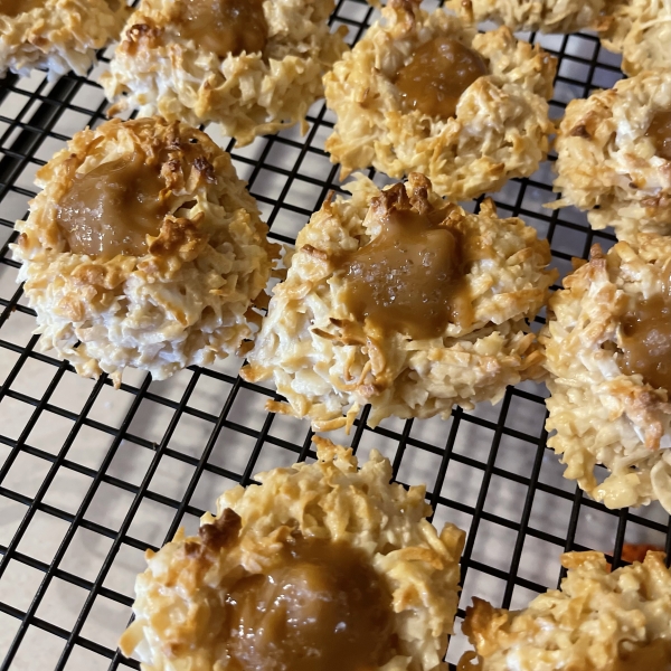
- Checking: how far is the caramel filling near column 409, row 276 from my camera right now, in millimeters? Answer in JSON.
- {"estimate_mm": 201}
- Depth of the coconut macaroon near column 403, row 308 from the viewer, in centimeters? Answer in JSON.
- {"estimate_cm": 20.1}
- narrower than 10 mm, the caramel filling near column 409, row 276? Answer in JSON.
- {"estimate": false}
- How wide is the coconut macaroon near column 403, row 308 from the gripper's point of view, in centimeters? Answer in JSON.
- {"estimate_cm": 6.2}
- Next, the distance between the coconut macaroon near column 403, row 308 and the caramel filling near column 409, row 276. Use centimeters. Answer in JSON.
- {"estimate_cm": 0.6}
